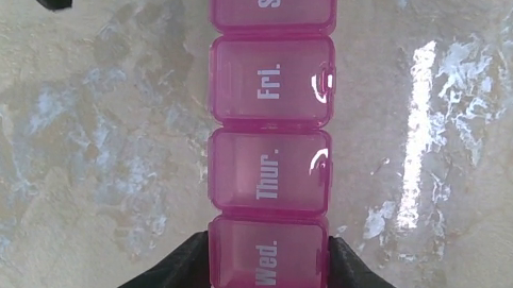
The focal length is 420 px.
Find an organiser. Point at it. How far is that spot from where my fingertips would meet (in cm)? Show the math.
Where the fingertips would meet: pixel (269, 247), depth ~ 14.8 cm
Organiser: pixel (267, 82), depth ~ 12.8 cm
Ahead = object depth - fingertip depth = 12.8 - 14.8 = -2.0 cm
Right of the fingertips ~ 0.1 cm
Down from the fingertips ~ -5.4 cm
Straight-line distance = sqrt(ahead**2 + right**2 + down**2) = sqrt((-2.0)**2 + 0.1**2 + (-5.4)**2) = 5.8 cm
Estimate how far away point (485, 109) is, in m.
0.195
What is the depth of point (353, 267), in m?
0.111
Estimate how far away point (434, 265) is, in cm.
19.3
